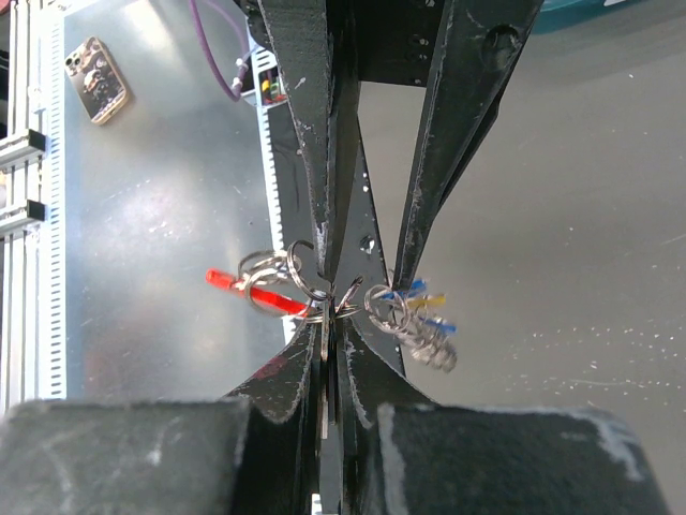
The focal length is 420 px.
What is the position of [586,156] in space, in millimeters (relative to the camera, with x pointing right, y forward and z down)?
(248, 424, -107)

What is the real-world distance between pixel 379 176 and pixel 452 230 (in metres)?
0.106

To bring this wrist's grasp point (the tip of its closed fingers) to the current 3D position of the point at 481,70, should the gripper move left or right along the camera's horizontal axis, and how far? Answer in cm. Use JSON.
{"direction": "right", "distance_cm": 3.6}

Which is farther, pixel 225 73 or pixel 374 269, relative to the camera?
pixel 225 73

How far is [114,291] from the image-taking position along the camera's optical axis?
57.8 cm

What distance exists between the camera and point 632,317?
388 mm

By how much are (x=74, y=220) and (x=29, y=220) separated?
75 millimetres

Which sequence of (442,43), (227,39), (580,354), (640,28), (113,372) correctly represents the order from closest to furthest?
1. (442,43)
2. (580,354)
3. (640,28)
4. (113,372)
5. (227,39)

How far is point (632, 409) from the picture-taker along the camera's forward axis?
1.235ft

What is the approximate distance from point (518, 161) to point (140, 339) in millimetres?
510

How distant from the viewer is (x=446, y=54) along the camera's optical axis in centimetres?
9.7

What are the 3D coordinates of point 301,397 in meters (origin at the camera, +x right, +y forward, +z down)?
(-0.007, 0.075, 0.024)

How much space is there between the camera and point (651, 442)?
36.8 cm

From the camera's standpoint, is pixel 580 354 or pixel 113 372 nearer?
pixel 580 354

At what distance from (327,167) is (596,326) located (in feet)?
1.244

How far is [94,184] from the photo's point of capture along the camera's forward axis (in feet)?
2.049

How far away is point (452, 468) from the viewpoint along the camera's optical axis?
31mm

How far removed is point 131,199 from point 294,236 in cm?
26.6

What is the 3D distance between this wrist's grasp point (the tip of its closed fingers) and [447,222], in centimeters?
33.5

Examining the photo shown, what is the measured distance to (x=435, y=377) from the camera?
1.424ft

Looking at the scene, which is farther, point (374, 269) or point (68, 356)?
point (68, 356)

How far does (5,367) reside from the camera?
2.038ft

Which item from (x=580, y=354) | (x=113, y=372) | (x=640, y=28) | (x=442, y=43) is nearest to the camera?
(x=442, y=43)

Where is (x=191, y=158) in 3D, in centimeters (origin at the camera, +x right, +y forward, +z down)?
(-20.8, 57.5, -14.1)

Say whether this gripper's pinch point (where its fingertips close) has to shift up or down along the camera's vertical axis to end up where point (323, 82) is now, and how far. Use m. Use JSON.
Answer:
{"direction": "up", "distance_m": 0.066}

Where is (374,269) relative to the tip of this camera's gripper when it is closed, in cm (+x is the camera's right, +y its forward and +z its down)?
(3.9, 32.3, -1.0)

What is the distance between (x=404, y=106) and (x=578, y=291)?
27.8 centimetres
